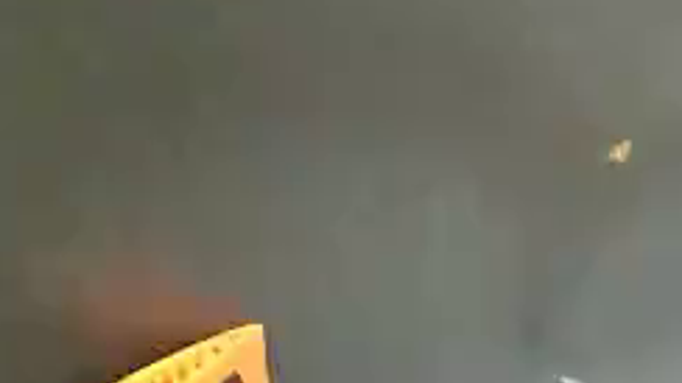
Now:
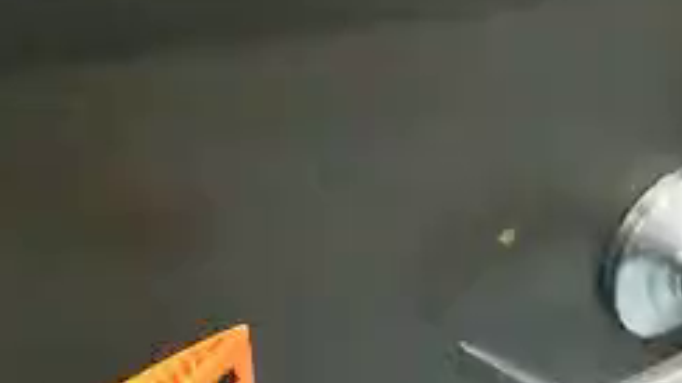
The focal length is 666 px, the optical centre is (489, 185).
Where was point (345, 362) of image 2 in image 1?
[394, 320]
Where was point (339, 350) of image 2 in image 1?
[387, 305]
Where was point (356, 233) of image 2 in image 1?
[416, 139]
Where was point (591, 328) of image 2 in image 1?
out of view
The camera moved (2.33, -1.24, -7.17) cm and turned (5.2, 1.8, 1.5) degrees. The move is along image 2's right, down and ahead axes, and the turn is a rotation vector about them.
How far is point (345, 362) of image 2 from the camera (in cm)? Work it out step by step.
Same point in image 1: (394, 320)
Lens distortion: small
With the camera's turn undone = (394, 320) rotated by (-5.2, -1.8, -1.5) degrees = (375, 388)
Parallax in x = 375 − 345 = 30 px
Pixels from centre = 375 − 489 = -114 px
Depth = (focal length × move right − pixels from centre × move ahead) / parallax = (666 × 2.33 − (-114) × (-7.17)) / 30 = (1551.78 − 817.38) / 30 = 734.4 / 30 = 24.5 cm
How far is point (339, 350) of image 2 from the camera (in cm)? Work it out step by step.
Same point in image 1: (387, 305)
Lens distortion: small
With the camera's turn undone = (387, 305) rotated by (-5.2, -1.8, -1.5) degrees = (367, 372)
Parallax in x = 367 − 339 = 28 px
Pixels from centre = 367 − 489 = -122 px
Depth = (focal length × move right − pixels from centre × move ahead) / parallax = (666 × 2.33 − (-122) × (-7.17)) / 28 = (1551.78 − 874.74) / 28 = 677.04 / 28 = 24.2 cm
